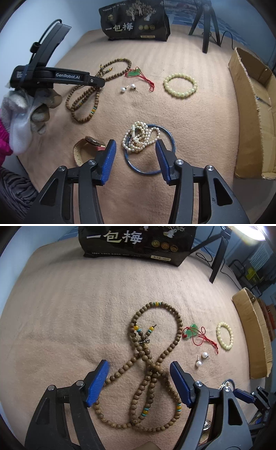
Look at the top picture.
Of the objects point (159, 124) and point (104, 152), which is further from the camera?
point (159, 124)

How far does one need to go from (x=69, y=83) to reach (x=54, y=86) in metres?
0.250

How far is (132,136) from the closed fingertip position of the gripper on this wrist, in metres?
0.019

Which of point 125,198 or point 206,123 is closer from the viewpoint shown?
point 125,198

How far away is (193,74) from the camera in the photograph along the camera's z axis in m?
0.180

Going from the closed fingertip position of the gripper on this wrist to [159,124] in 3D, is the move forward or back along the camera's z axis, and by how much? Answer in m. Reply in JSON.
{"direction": "forward", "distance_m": 0.022}

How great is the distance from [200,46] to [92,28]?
648 mm

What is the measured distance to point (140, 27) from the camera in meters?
0.244

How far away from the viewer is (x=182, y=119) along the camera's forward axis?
0.147 m

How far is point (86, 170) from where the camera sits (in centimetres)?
6.8

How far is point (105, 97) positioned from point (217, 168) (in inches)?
8.89

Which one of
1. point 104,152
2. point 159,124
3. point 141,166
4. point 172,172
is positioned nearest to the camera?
point 172,172

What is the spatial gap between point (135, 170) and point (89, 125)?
111mm

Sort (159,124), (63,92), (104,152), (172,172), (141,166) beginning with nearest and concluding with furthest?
(172,172) → (104,152) → (141,166) → (159,124) → (63,92)

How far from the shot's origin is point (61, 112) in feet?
0.688

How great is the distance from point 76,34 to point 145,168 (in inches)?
27.25

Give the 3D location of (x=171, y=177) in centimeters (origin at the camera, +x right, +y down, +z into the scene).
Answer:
(2.6, 4.7, 6.5)

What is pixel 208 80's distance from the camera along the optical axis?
0.549ft

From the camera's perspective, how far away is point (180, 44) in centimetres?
24.0

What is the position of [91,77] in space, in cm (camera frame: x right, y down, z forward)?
(-7.7, -6.6, 16.7)

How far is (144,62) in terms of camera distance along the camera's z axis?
22.2 centimetres

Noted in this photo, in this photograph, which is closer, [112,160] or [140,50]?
[112,160]

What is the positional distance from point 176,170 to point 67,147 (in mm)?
190

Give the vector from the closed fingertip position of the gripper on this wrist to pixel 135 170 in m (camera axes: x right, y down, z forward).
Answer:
(-0.002, 0.040, 0.000)

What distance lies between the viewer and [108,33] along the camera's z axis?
30.0 centimetres

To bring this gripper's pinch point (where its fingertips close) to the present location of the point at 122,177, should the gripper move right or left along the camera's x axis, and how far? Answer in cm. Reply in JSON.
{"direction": "left", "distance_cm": 1.9}

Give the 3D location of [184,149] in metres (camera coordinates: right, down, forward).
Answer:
(0.065, 0.048, 0.128)
